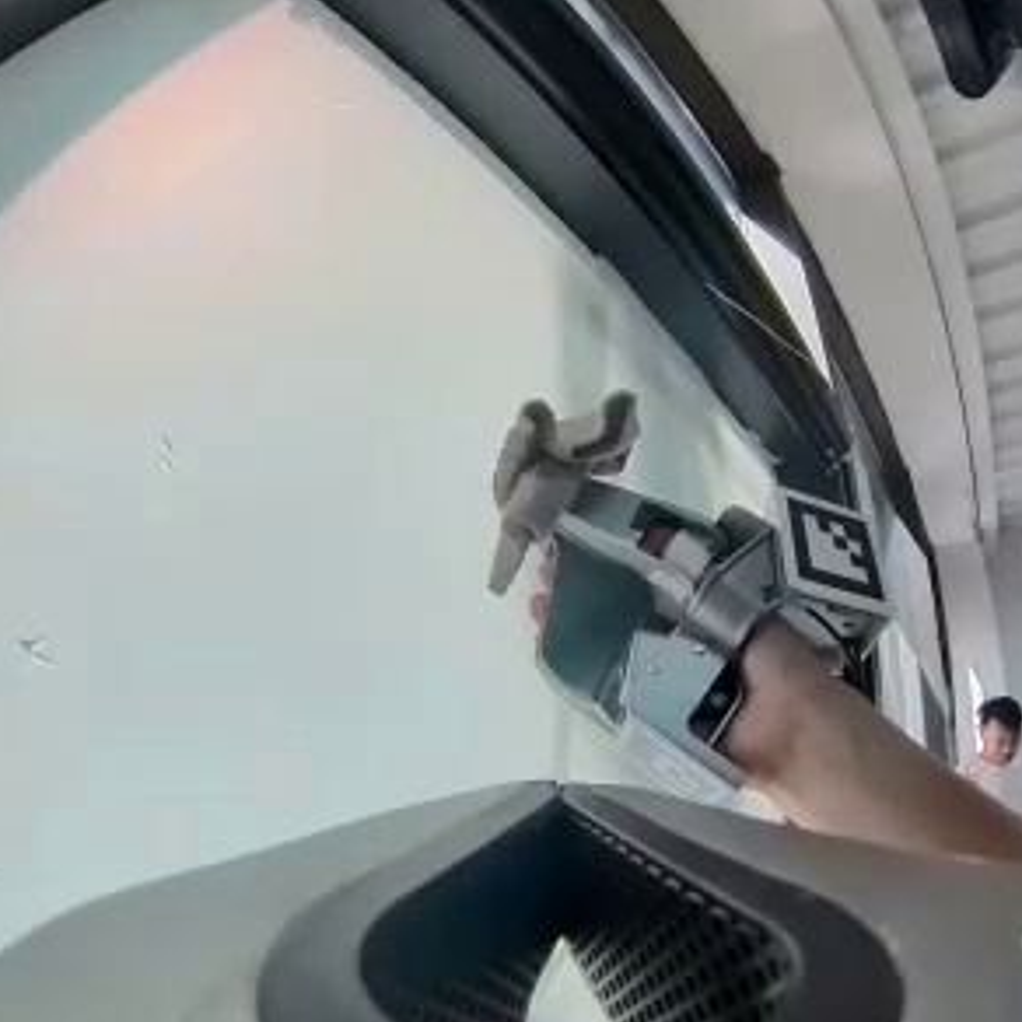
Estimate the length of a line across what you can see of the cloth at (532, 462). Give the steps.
Actual span ≈ 4.4 cm
Endpoints: (508, 438), (573, 501)
Span in pixels = √((573 - 508)² + (501 - 438)²) = 91 px
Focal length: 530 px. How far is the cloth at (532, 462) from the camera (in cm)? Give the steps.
Depth = focal length × actual span / span in pixels = 530 × 4.4 / 91 = 25.6 cm
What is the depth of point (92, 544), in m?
0.15
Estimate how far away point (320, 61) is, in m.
0.26
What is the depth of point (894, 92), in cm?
89.1
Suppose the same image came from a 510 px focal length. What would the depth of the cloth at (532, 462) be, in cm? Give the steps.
Depth = focal length × actual span / span in pixels = 510 × 4.4 / 91 = 24.7 cm
